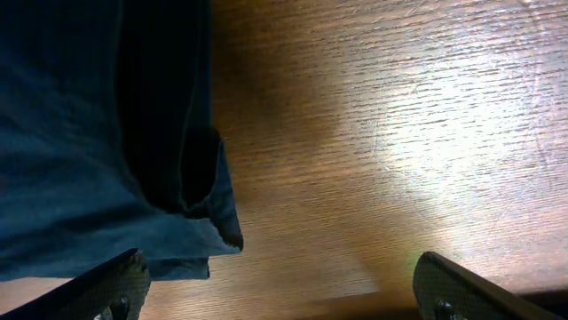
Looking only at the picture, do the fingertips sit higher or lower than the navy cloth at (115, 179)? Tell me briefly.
In the picture, the fingertips appear lower than the navy cloth at (115, 179).
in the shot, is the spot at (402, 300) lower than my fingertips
Yes.
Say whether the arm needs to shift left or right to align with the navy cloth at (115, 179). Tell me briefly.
Left for the navy cloth.
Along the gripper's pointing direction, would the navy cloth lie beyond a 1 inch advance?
yes
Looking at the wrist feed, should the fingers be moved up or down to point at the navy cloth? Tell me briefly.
Up in the wrist-cam view.
